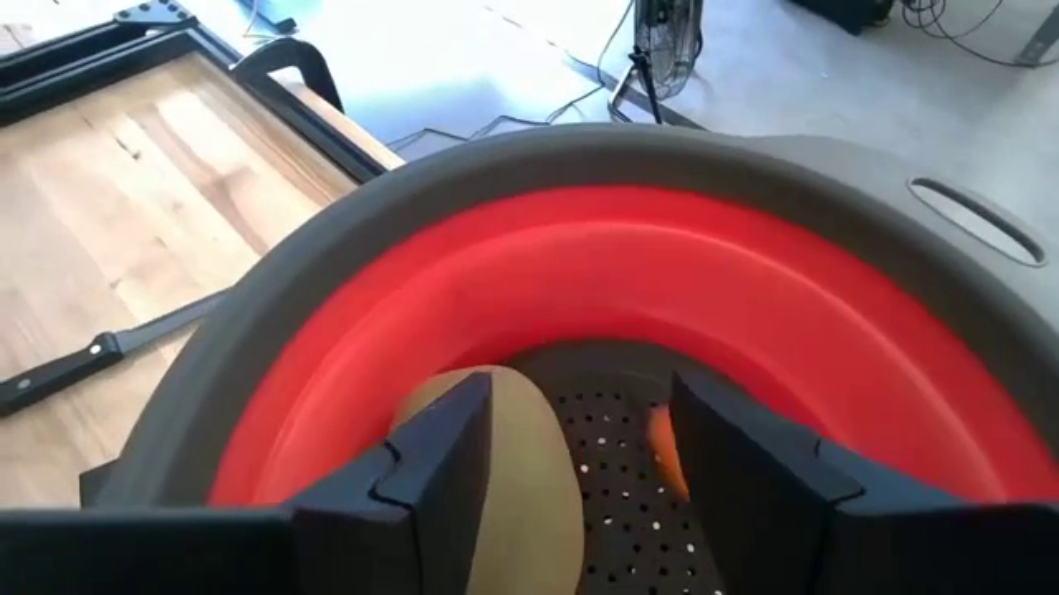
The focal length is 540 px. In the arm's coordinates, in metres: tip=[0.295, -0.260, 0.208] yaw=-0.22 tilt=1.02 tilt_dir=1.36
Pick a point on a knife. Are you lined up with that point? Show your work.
Knife: at (57, 374)
Going straight down, the gripper lands at: (576, 501)
Offset right in the picture ≈ -0.315 m
Offset up in the picture ≈ 0.110 m
Picture right, in the arm's axes = (cos(yaw), sin(yaw)) = (cos(-0.22), sin(-0.22)) = (0.976, -0.218)
Picture up, in the arm's axes = (-sin(yaw), cos(yaw)) = (0.218, 0.976)
Move = offset right × picture right + offset up × picture up = -0.315 × (0.976, -0.218) + 0.110 × (0.218, 0.976) = (-0.283, 0.176) m
Target = tip + move = (0.295, -0.260) + (-0.283, 0.176) = (0.012, -0.084) m
Distance to move = √((-0.283)² + 0.176²) = 0.333 m
Lined up (within 0.02 m)? 0.333 ≥ 0.02, so no
